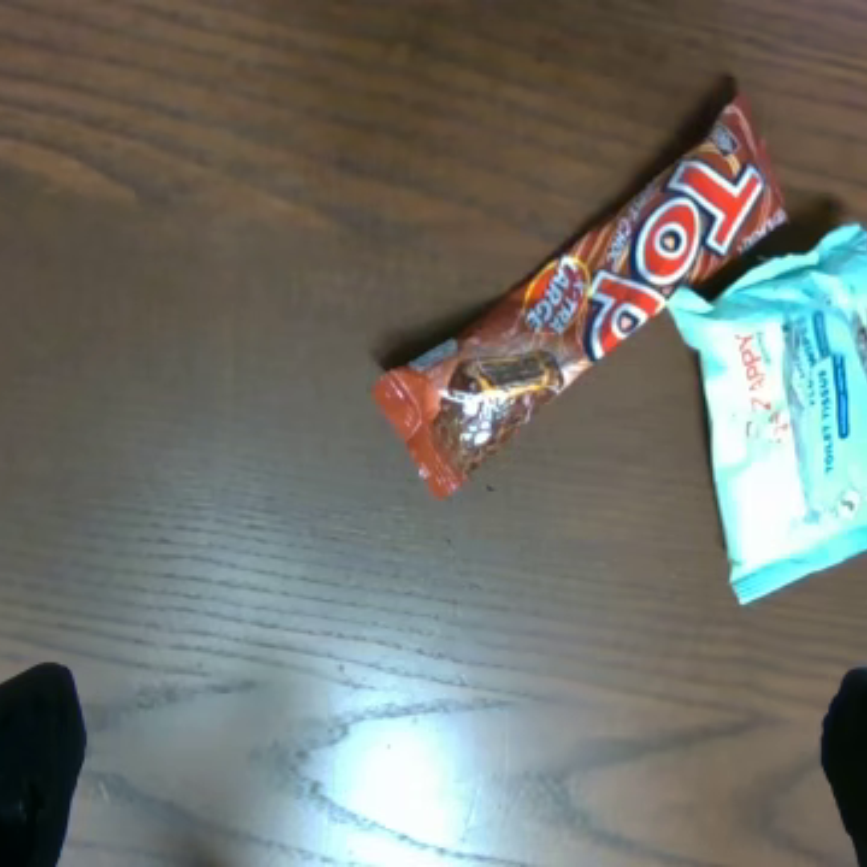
### does the gripper need to shift left to line up with the teal packet at (788, 338)
No.

### Is the teal packet at (788, 338) still farther away than 290 mm along the line the tool tip is pointing?
No.

